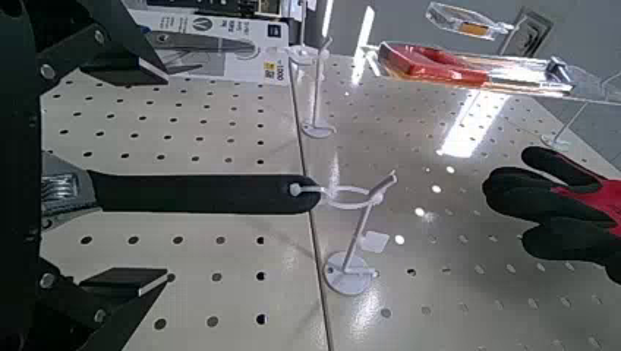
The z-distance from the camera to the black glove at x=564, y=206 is 185 millimetres.
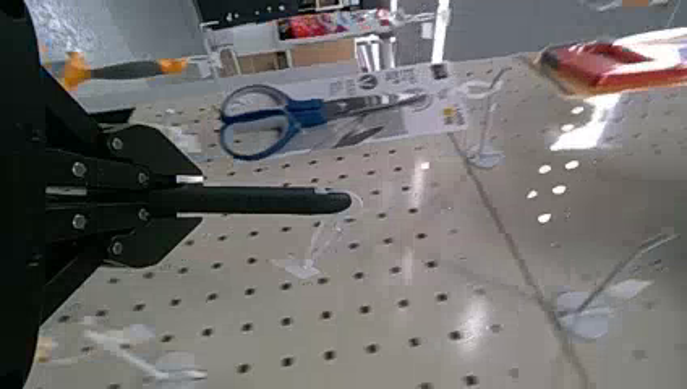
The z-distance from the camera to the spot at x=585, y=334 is 233 millimetres.
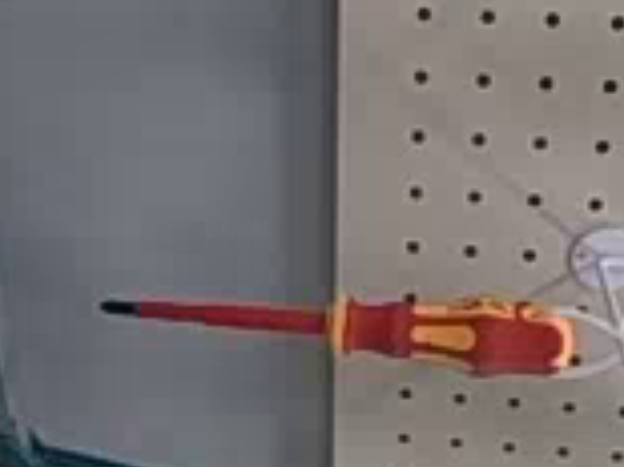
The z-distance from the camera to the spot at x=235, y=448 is 550 millimetres.
